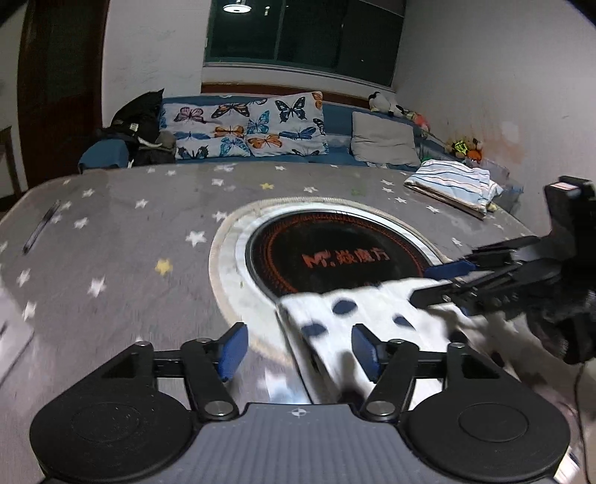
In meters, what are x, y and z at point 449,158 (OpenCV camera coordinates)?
(1.194, -0.819, 1.864)

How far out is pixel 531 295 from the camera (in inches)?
6.00

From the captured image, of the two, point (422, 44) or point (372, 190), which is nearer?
point (372, 190)

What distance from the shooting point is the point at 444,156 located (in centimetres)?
191.5

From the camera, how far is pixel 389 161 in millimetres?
1948

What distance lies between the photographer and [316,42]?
213.4 cm

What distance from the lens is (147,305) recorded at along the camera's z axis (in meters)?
0.219

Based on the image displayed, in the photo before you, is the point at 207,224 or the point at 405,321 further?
the point at 207,224

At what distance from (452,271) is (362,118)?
6.635 feet

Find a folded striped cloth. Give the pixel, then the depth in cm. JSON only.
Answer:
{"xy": [451, 185], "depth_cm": 54.6}

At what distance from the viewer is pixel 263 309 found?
0.245 meters

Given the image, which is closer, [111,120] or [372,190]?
[372,190]

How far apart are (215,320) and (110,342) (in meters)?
0.095

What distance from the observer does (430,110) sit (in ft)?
7.109

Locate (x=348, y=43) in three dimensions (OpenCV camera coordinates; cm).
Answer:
(50.9, -227.7, 219.7)

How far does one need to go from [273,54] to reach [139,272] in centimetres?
273.4

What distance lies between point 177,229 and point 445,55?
2817 mm

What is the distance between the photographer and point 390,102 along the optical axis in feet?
6.632
